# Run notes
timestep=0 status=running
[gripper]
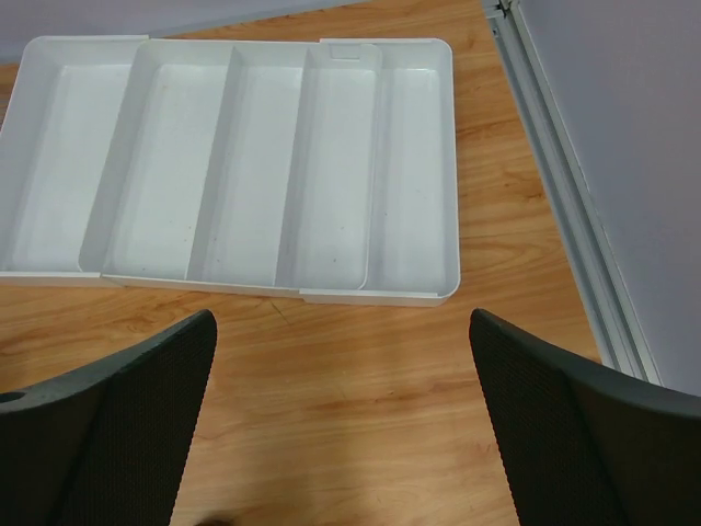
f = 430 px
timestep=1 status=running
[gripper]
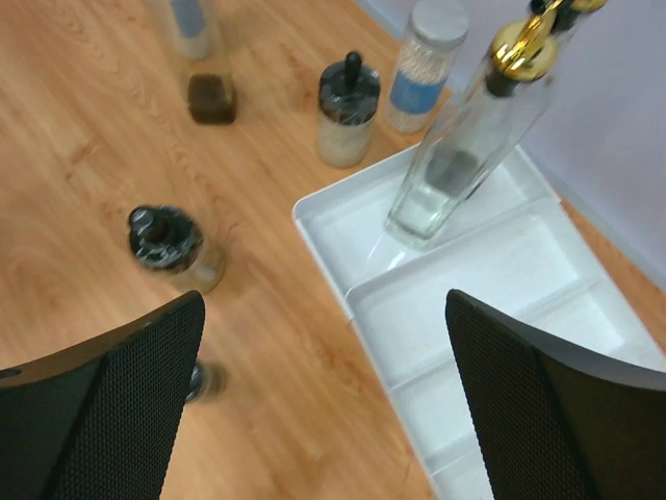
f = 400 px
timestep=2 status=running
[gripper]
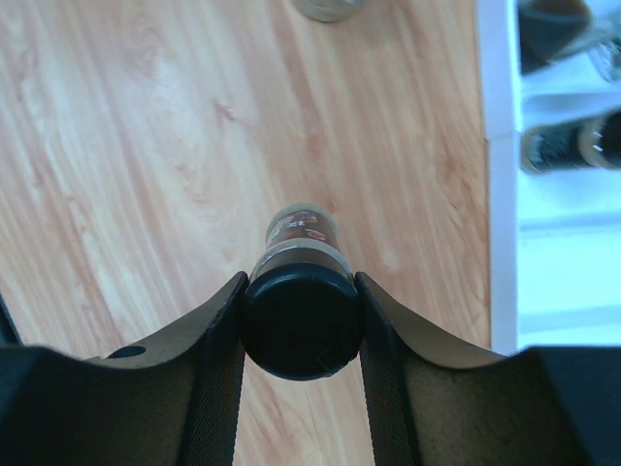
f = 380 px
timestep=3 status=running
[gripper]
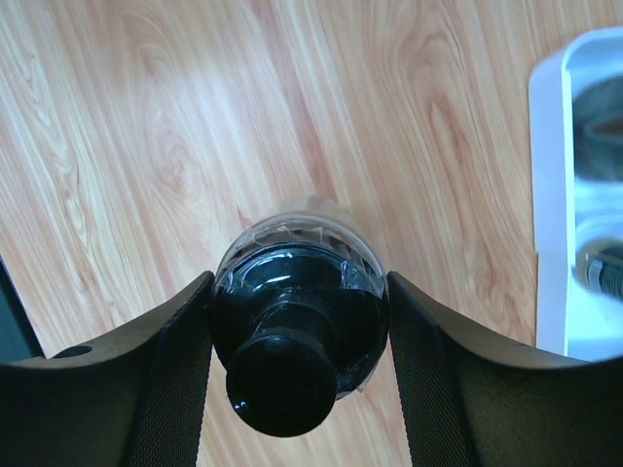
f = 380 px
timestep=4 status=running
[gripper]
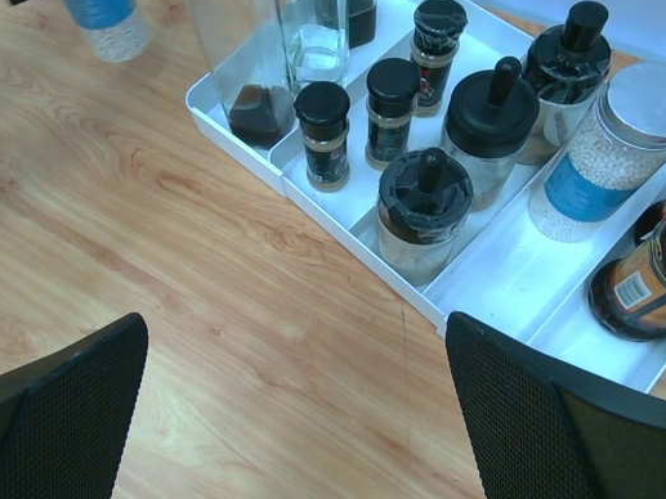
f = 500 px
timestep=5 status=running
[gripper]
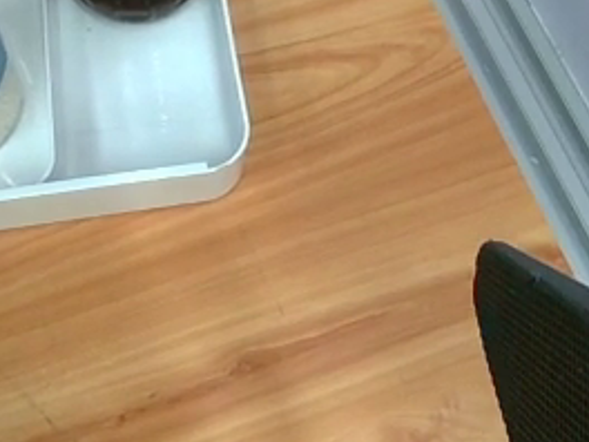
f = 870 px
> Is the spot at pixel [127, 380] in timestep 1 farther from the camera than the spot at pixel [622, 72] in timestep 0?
No.
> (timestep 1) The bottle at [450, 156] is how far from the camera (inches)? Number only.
11.8
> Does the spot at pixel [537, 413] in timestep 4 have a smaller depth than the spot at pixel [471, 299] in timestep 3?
Yes.
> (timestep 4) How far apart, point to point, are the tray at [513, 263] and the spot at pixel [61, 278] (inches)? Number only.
15.9
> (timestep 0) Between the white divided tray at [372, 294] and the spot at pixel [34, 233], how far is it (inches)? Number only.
14.0
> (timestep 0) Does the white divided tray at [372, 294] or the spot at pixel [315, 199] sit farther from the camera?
spot at pixel [315, 199]
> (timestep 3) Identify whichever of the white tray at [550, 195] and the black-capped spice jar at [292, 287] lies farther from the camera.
white tray
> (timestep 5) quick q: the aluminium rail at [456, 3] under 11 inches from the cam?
No.
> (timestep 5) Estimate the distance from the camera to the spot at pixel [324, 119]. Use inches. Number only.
15.5
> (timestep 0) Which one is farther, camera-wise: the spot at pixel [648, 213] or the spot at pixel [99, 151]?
spot at pixel [99, 151]
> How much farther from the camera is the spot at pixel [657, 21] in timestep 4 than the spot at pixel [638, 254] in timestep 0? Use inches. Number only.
4.0
